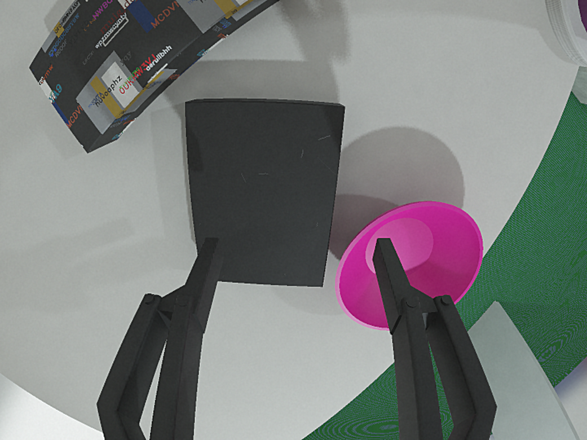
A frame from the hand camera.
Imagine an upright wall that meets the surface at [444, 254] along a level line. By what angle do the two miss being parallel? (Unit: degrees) 44
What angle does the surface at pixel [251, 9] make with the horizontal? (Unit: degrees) 90
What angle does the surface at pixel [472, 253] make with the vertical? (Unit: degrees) 27
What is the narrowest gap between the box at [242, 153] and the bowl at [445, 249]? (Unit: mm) 9
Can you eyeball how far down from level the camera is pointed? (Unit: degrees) 62
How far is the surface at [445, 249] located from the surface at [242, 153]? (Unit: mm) 157
